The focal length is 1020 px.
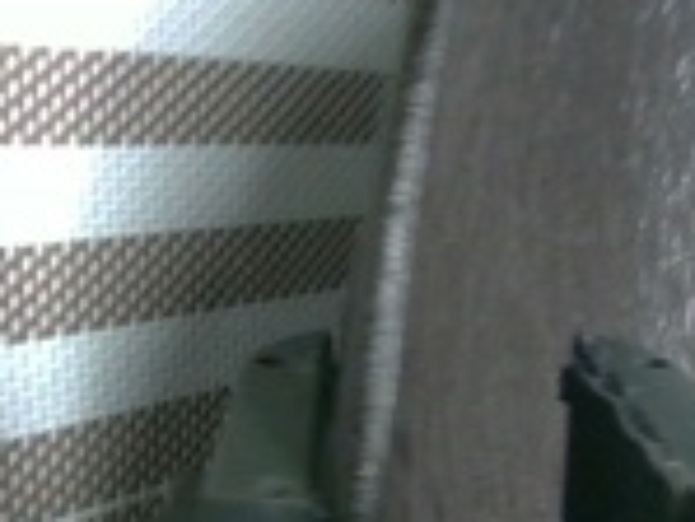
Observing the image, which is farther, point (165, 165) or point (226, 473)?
point (165, 165)

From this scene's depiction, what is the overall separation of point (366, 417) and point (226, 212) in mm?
73

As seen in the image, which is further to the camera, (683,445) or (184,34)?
(184,34)

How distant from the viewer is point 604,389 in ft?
0.305

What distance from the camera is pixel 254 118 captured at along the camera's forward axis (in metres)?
0.145

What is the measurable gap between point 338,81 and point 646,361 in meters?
0.075

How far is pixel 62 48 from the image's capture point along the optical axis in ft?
0.396

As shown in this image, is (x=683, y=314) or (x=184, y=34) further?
(x=683, y=314)

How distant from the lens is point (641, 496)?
8.0 cm

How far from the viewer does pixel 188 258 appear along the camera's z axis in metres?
0.137

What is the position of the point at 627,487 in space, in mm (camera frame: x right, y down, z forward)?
(23, 19, 83)

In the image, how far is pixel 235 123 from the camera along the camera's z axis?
142 millimetres

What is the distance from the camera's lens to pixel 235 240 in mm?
143

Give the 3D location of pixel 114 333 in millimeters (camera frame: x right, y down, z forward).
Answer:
(-29, 9, 128)

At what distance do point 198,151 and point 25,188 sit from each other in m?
0.027

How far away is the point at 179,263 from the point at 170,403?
0.019m

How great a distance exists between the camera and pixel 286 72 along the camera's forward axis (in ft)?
0.489

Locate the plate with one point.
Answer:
(548, 151)
